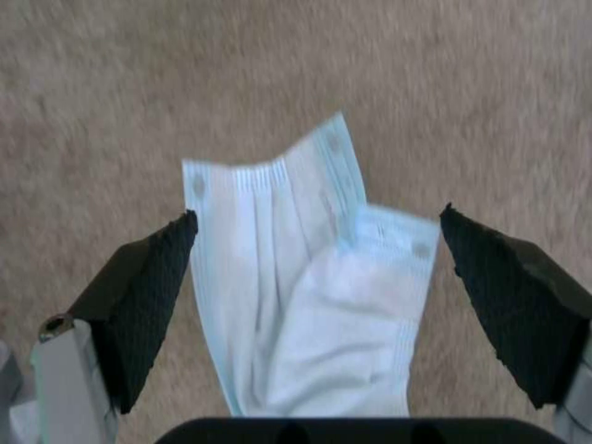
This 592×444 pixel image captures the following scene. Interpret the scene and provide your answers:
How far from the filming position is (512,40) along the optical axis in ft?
0.54

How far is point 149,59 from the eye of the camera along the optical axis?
166 millimetres

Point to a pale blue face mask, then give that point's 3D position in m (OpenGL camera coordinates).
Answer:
(308, 278), at (0.006, -0.022, -0.157)

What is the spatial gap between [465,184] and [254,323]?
12.5 cm

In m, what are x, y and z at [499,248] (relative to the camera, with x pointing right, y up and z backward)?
(0.063, -0.006, -0.093)

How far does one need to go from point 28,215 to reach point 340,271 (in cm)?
17.0

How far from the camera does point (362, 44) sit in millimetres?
164

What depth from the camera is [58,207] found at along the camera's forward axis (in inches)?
6.35

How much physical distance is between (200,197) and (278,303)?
60mm

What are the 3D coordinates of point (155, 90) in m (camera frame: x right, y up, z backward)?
(-0.078, 0.055, -0.165)

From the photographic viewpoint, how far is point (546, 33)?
0.16 meters

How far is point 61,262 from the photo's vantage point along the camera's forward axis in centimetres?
16.0

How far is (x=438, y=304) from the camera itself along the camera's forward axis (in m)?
0.15

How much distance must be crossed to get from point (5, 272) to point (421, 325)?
22.1cm

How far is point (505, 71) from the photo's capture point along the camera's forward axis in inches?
6.38
